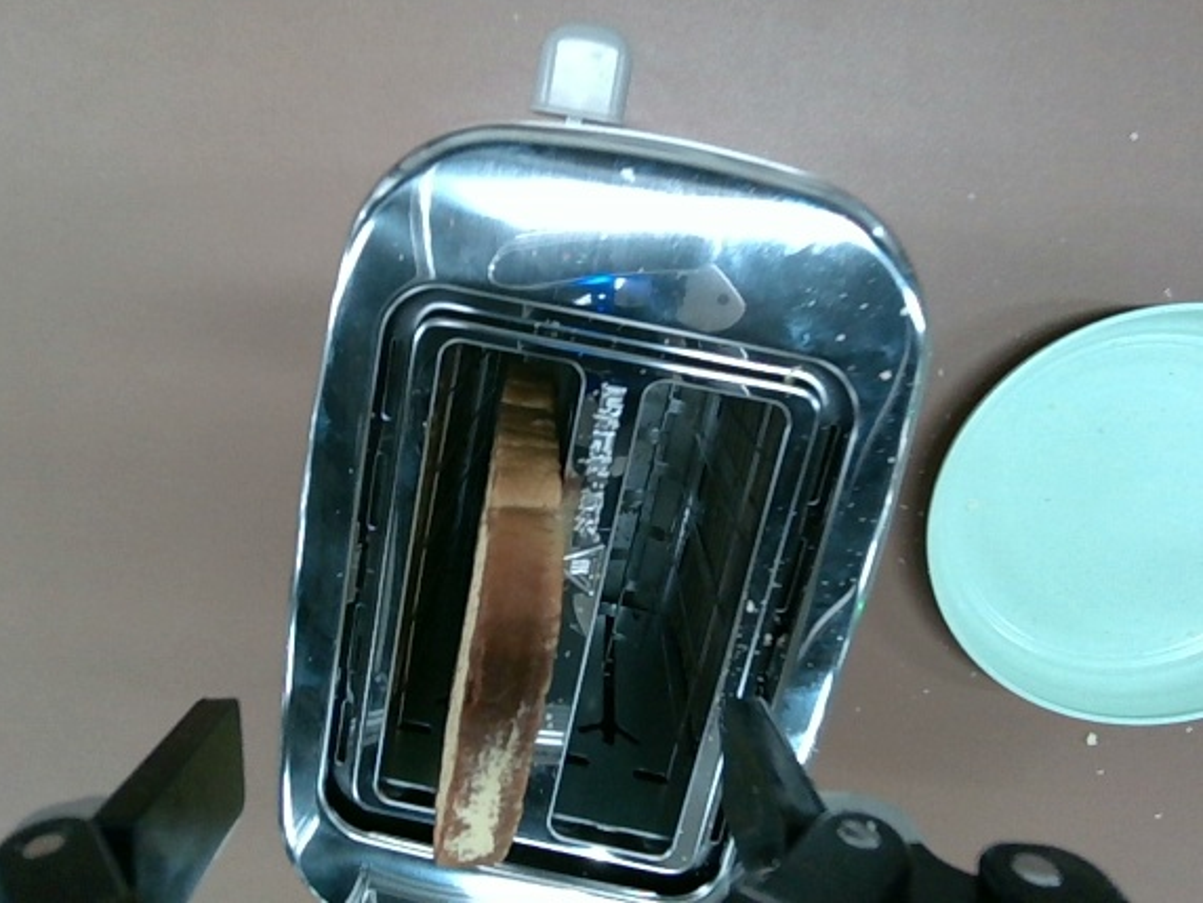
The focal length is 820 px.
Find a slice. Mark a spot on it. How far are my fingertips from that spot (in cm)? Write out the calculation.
Where the fingertips would meet: at (485, 715), depth ≈ 16.4 cm
Slice: at (510, 638), depth ≈ 17.3 cm
Ahead = object depth - fingertip depth = 17.3 - 16.4 = 0.9 cm
Right of the fingertips ≈ 0.5 cm
Down from the fingertips ≈ -1.3 cm
Total distance = √(ahead² + right² + down²) = √(0.9² + 0.5² + (-1.3)²) = 1.7 cm
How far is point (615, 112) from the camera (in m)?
0.236
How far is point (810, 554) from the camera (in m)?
0.208
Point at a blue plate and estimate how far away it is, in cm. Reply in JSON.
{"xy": [1065, 523], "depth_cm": 38.0}
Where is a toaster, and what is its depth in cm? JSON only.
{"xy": [714, 312], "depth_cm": 19.4}
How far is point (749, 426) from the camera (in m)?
0.225
